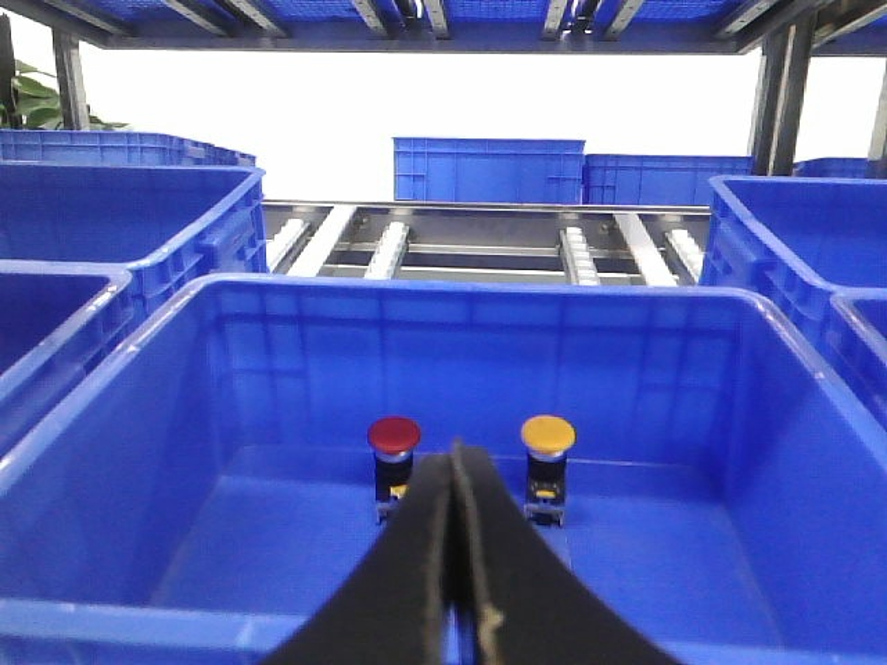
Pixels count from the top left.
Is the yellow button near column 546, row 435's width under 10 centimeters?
yes

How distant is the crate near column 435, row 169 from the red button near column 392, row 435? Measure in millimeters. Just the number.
1108

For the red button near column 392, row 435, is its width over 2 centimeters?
yes

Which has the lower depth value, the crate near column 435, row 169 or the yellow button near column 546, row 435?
yellow button

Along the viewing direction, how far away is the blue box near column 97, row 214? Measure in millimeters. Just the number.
860

